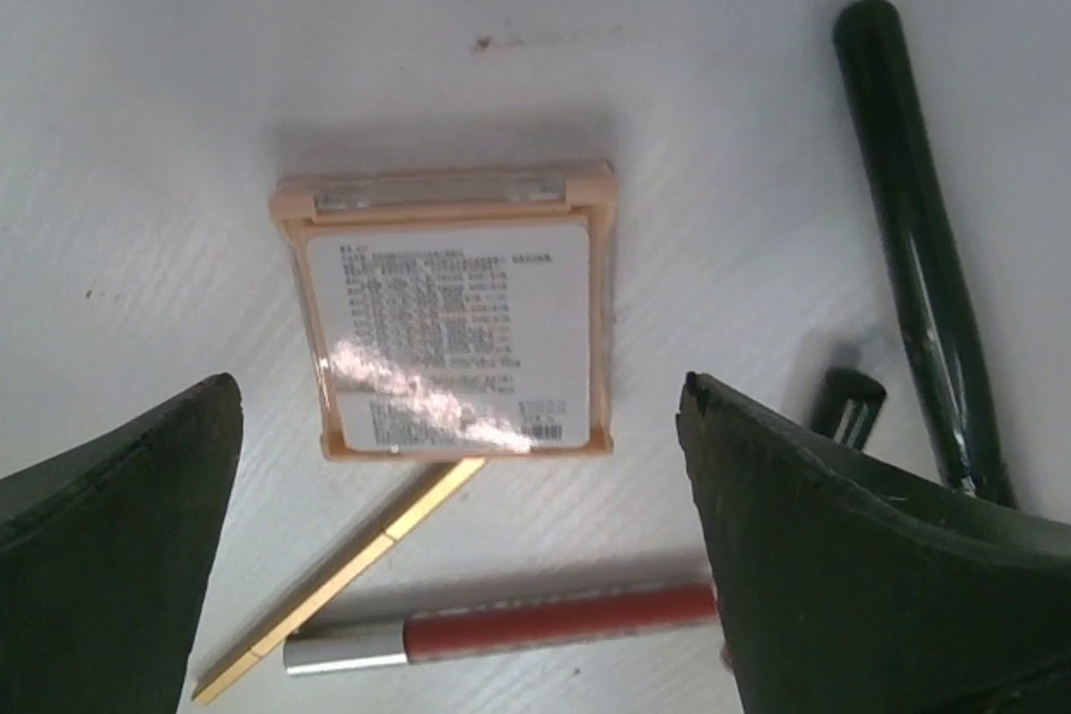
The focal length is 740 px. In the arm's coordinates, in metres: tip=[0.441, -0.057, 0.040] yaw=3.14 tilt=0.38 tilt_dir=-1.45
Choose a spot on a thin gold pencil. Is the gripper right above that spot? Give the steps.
Thin gold pencil: at (335, 585)
Going straight down, the gripper lands at: (462, 351)
Error right in the image ≈ -0.039 m
Error up in the image ≈ -0.089 m
Image right, in the arm's axes = (cos(yaw), sin(yaw)) = (cos(3.14), sin(3.14)) = (-1.000, 0.002)
Image up, in the arm's axes = (-sin(yaw), cos(yaw)) = (-0.002, -1.000)
Move = error right × image right + error up × image up = -0.039 × (-1.000, 0.002) + (-0.089) × (-0.002, -1.000) = (0.039, 0.089) m
New position = tip + move = (0.441, -0.057) + (0.039, 0.089) = (0.480, 0.032) m
Distance to move = √(0.039² + 0.089²) = 0.097 m
Lined up (within 0.02 m)? 0.097 ≥ 0.02, so no
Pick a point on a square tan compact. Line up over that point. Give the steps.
Square tan compact: at (447, 309)
Going straight down, the gripper lands at: (462, 351)
Error right in the image ≈ -0.003 m
Error up in the image ≈ 0.011 m
Image right, in the arm's axes = (cos(yaw), sin(yaw)) = (cos(3.14), sin(3.14)) = (-1.000, 0.002)
Image up, in the arm's axes = (-sin(yaw), cos(yaw)) = (-0.002, -1.000)
Move = error right × image right + error up × image up = -0.003 × (-1.000, 0.002) + 0.011 × (-0.002, -1.000) = (0.003, -0.011) m
New position = tip + move = (0.441, -0.057) + (0.003, -0.011) = (0.444, -0.068) m
Distance to move = √(0.003² + (-0.011)²) = 0.011 m
Already lined up (within 0.02 m)? 0.011 < 0.02, so yes
